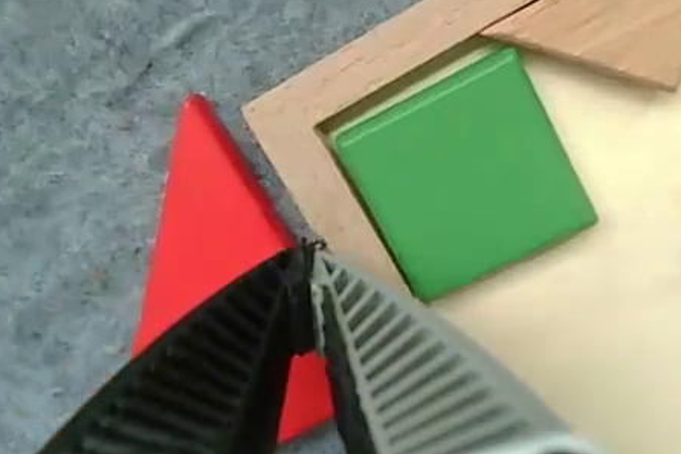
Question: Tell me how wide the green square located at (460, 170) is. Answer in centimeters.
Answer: 3.6 cm

